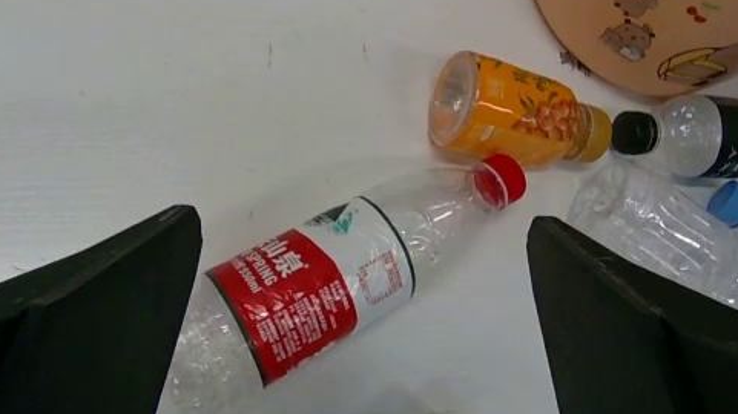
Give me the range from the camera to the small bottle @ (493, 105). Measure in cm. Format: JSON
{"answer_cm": 35.1}

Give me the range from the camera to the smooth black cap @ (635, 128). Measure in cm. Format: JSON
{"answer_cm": 42.3}

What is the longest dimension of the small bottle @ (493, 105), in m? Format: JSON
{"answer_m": 0.122}

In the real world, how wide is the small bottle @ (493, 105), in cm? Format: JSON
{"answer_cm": 5.2}

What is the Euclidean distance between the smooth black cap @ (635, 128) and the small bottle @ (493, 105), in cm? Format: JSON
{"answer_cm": 13.4}

